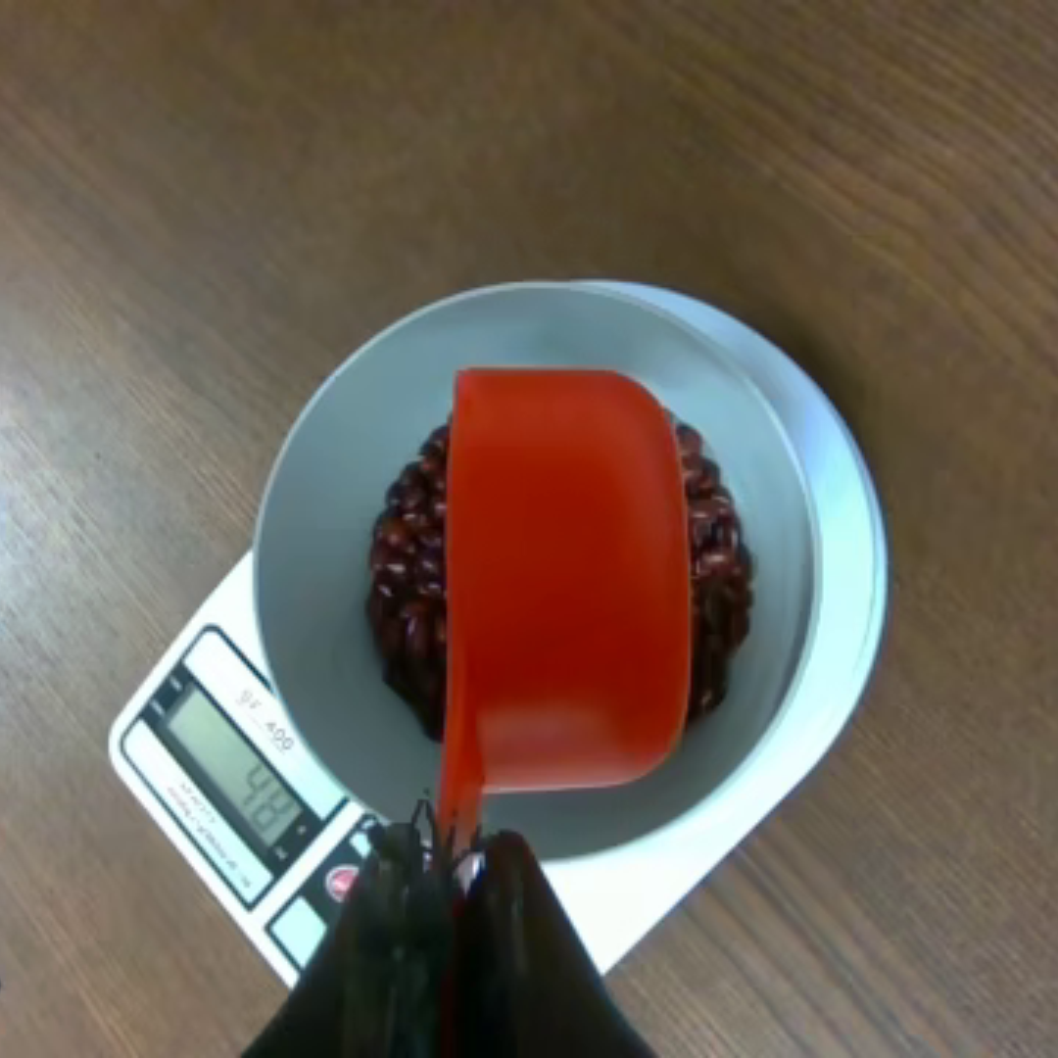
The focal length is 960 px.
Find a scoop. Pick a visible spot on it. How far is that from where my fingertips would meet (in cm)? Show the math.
Where the fingertips would meet: at (465, 877), depth ≈ 9.5 cm
Scoop: at (565, 527), depth ≈ 11.8 cm
Forward = object depth − fingertip depth = 11.8 − 9.5 = 2.3 cm
Right of the fingertips ≈ 1.2 cm
Down from the fingertips ≈ -3.5 cm
Total distance = √(forward² + right² + down²) = √(2.3² + 1.2² + (-3.5)²) = 4.4 cm
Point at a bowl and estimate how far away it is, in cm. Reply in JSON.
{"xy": [524, 324], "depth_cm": 20.8}
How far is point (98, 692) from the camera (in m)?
0.323
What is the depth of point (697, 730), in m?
0.210
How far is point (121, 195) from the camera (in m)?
0.342
